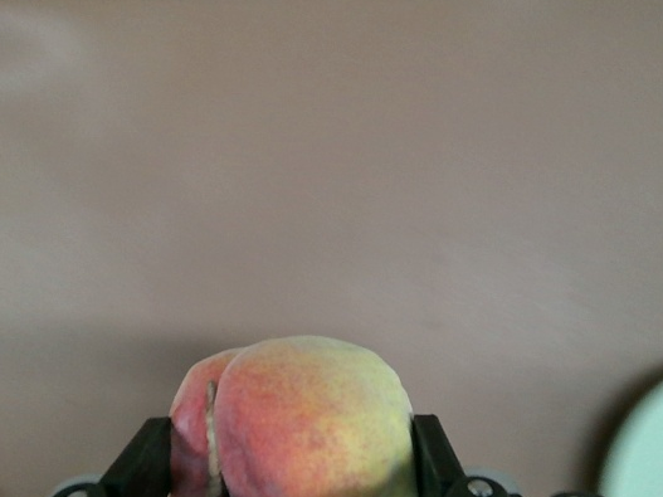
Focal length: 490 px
Which is closer to the camera if you compare the spot at (199, 113) and the peach @ (295, 435)?
A: the spot at (199, 113) B: the peach @ (295, 435)
B
Camera-to-spot at (252, 267) range?
A: 0.657 m B: 0.358 m
B
What's the range from the camera to the spot at (100, 141)?
A: 0.376 m B: 0.189 m
A
In this picture, how far from the camera is the spot at (57, 94)?
A: 0.235 m B: 0.144 m C: 0.384 m
C
If I'm looking through this camera, how far away is the spot at (452, 50)?
A: 0.382 m B: 0.238 m
A
distance from camera to the spot at (619, 291)?
A: 0.174 m B: 0.349 m C: 0.701 m
B
Estimate the true distance between the spot at (100, 141) and the peach @ (295, 435).
A: 0.176 m B: 0.336 m
B
